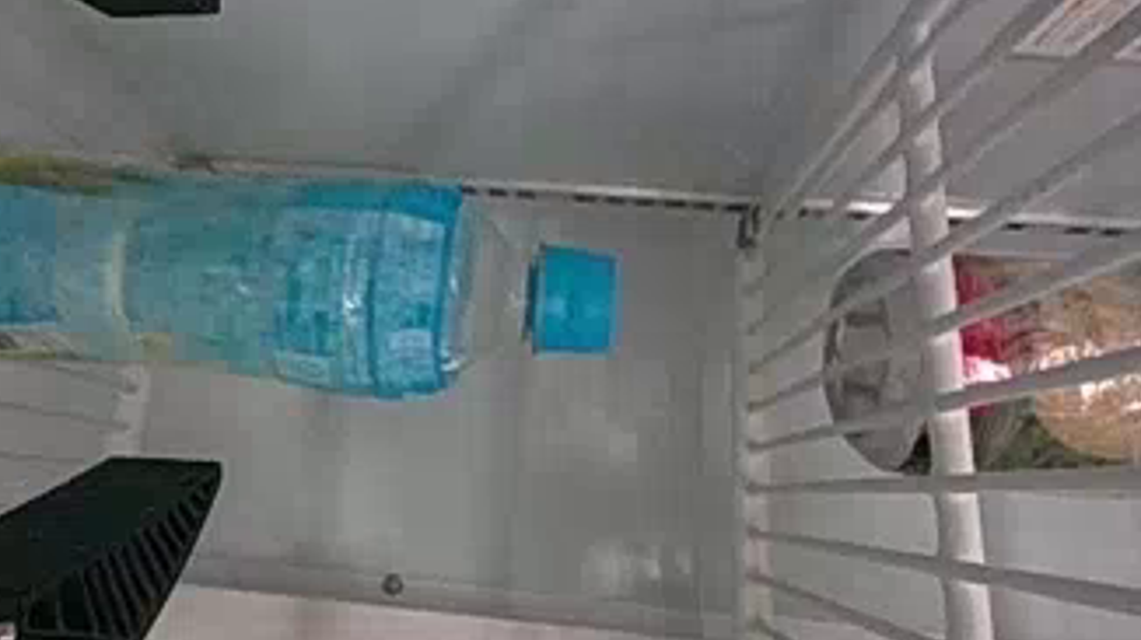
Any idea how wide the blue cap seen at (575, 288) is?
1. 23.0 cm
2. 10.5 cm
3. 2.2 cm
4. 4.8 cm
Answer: 3
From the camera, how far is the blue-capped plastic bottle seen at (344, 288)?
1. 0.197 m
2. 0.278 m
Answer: 1
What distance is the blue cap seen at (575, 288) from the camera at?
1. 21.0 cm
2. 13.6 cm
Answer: 1
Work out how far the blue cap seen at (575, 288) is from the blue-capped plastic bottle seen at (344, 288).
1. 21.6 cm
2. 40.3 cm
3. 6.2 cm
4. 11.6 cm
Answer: 3
